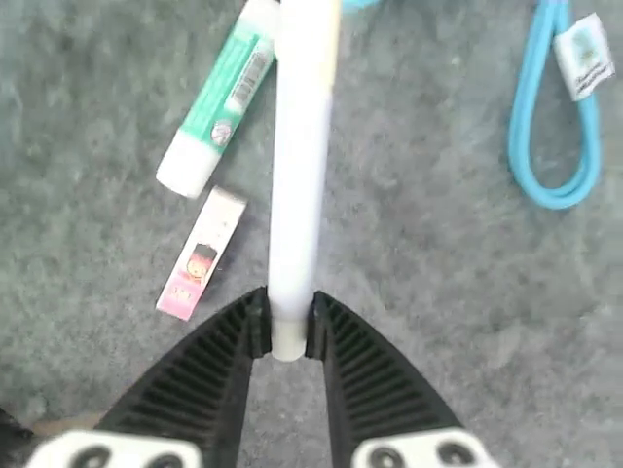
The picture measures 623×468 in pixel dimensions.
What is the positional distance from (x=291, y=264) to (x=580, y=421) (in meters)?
0.23

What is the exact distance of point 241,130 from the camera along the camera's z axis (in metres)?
0.19

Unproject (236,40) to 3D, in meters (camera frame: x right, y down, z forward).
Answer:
(-0.033, -0.076, 0.174)

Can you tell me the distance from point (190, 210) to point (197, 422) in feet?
0.43

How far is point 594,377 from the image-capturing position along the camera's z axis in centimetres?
24.3

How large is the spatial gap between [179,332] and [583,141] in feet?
0.70

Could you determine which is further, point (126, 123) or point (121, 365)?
point (121, 365)

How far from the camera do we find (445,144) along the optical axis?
20.4cm

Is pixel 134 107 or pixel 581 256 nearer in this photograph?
pixel 134 107

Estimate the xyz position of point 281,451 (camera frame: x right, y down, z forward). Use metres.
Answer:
(-0.021, 0.115, 0.234)

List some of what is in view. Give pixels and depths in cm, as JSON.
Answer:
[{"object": "tag", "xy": [585, 58], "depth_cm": 20.0}, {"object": "white pen", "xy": [297, 166], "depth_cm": 11.1}]

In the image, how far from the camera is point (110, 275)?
205 mm

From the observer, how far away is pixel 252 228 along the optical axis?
0.20 meters

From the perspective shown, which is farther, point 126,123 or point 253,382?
point 253,382

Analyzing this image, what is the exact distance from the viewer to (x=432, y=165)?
20.5cm

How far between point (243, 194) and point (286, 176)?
3.62 inches

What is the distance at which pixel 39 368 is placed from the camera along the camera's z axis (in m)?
0.21

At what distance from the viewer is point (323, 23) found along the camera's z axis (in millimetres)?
99
